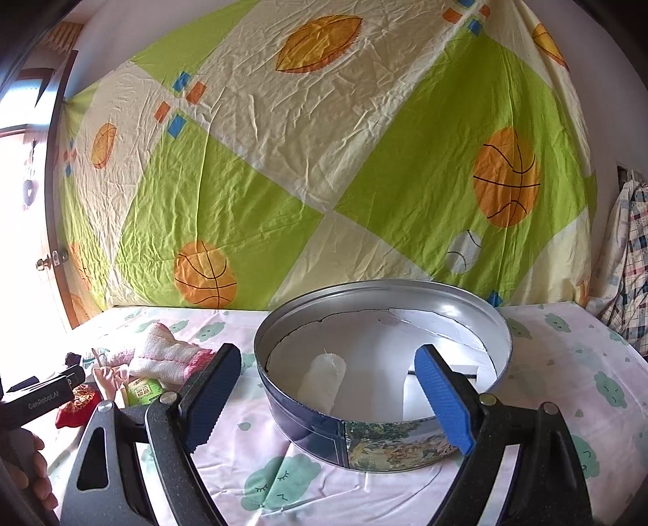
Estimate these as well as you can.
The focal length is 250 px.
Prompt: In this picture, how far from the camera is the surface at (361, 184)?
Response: 33.8 centimetres.

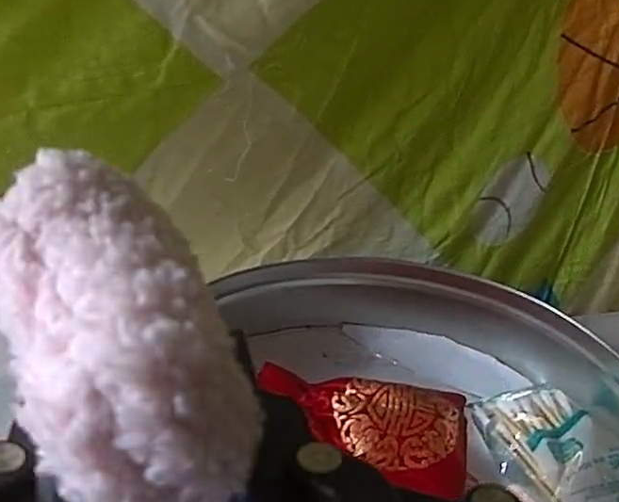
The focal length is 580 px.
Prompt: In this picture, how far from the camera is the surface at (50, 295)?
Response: 7.6 centimetres.

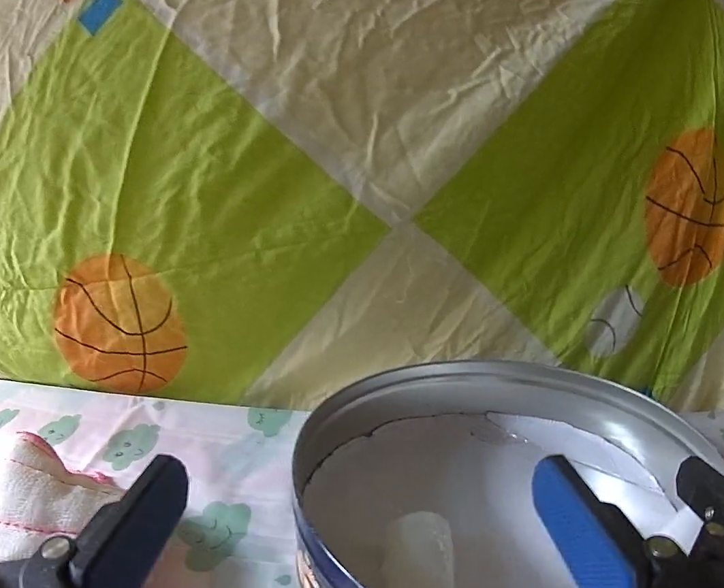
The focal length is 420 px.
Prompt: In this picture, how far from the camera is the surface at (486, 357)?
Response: 35.9 centimetres.

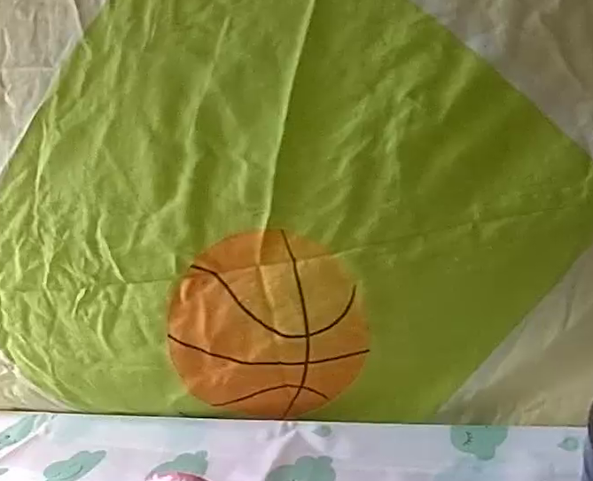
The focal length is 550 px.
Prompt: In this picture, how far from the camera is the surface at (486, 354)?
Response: 34.4 centimetres.

